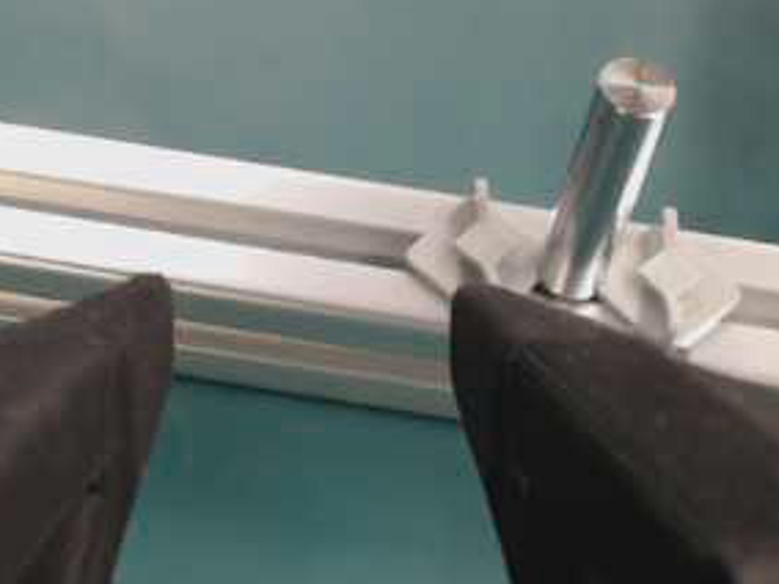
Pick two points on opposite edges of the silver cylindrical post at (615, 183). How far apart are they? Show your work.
Real span ~ 1.2 cm
Edge pixels: (570, 168), (641, 192)
Apparent span = sqrt((641 - 570)**2 + (192 - 168)**2) = 75 px
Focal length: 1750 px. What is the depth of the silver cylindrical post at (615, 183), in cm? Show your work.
Depth = focal length * real span / apparent span = 1750 * 1.2 / 75 = 28.0 cm
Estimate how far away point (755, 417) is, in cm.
10.1
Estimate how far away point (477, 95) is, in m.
0.369
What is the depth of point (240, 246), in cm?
31.6
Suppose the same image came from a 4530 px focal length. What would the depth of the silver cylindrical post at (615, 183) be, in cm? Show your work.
Depth = focal length * real span / apparent span = 4530 * 1.2 / 75 = 72.5 cm
